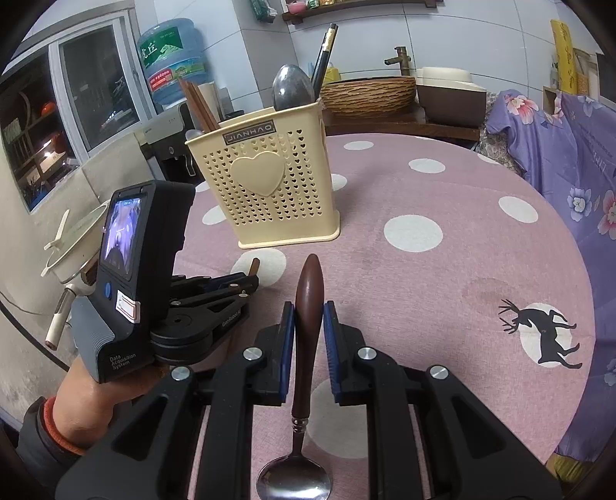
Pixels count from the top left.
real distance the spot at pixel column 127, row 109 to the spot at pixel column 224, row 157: 110.0 cm
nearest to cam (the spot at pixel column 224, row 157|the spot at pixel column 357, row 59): the spot at pixel column 224, row 157
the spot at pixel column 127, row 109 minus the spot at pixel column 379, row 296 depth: 52.8 cm
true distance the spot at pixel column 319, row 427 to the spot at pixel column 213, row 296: 12.3 cm
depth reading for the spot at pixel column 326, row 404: 14.3 cm
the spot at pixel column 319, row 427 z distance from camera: 13.1 cm
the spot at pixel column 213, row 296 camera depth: 16.1 cm
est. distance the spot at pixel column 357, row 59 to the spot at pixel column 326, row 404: 126.6 cm
